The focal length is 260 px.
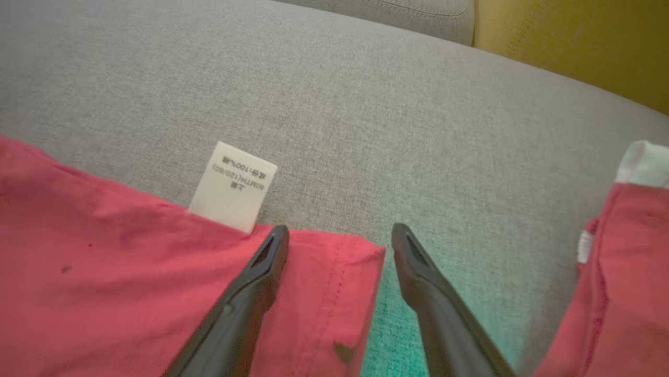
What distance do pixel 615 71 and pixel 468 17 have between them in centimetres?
22.7

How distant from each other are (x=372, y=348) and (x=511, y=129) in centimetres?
18.1

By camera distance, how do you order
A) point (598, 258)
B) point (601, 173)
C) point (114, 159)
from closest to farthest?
point (598, 258) < point (114, 159) < point (601, 173)

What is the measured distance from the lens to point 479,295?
12.2 centimetres

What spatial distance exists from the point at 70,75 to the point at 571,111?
384 mm

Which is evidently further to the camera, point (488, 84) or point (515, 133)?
point (488, 84)

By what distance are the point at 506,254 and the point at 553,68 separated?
37.6cm

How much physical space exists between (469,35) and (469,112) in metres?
0.330

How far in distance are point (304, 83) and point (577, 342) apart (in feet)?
0.680

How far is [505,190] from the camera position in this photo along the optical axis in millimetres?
155

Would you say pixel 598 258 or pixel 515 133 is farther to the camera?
pixel 515 133

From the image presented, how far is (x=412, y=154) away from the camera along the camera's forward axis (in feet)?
0.531

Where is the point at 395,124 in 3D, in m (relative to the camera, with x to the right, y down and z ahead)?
(0.041, -0.058, 0.175)

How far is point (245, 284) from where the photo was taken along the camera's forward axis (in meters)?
0.079

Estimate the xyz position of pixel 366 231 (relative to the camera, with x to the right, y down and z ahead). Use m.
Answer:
(0.016, 0.011, 0.131)

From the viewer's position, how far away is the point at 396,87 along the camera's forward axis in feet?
0.652

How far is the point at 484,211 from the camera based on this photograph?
0.145 metres

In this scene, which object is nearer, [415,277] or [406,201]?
[415,277]

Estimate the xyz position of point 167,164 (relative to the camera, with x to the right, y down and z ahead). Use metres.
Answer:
(-0.093, -0.025, 0.141)

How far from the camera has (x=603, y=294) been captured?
0.318 ft

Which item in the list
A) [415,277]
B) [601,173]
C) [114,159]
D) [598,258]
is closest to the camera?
[415,277]

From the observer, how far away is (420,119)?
0.181m

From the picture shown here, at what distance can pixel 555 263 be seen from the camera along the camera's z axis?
134mm
